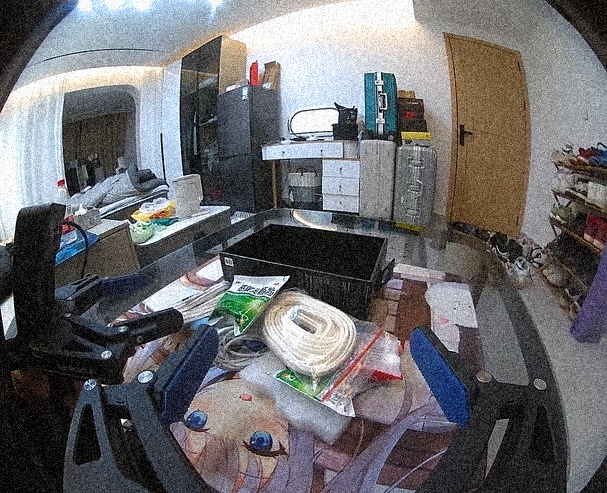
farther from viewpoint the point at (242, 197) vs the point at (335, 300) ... point at (242, 197)
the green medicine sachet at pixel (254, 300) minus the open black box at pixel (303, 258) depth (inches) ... -6.0
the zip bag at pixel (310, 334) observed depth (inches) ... 6.7
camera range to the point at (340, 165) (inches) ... 75.7
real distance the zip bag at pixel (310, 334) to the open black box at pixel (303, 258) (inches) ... 7.5
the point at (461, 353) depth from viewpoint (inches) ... 7.9
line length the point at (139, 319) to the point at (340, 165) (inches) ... 80.4
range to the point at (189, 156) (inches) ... 99.5
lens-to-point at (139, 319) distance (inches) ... 4.6
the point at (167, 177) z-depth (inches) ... 109.3
